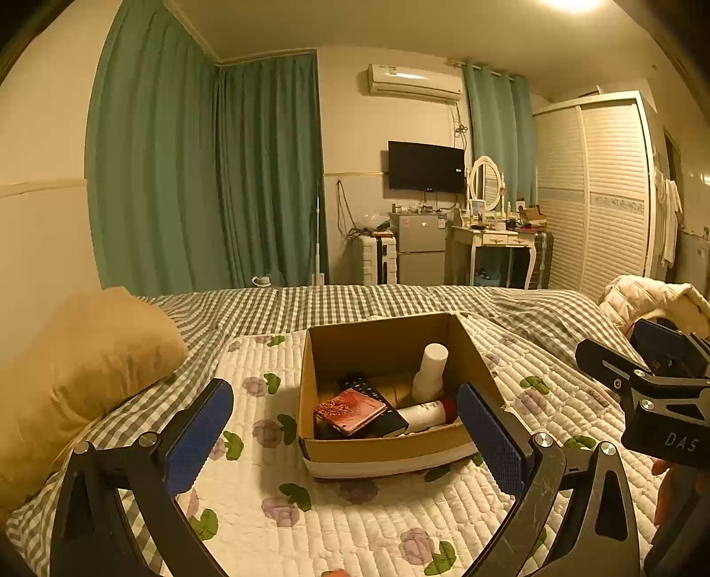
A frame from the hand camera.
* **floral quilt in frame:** Yes
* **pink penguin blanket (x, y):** Can't see any pink penguin blanket
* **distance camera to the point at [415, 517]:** 23 centimetres
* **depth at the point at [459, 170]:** 214 centimetres
